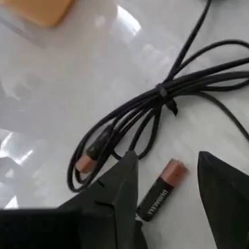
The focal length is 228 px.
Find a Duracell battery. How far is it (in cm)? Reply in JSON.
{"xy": [160, 194], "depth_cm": 16.8}
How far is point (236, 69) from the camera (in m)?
0.18
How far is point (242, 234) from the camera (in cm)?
6.9
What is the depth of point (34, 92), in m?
0.29
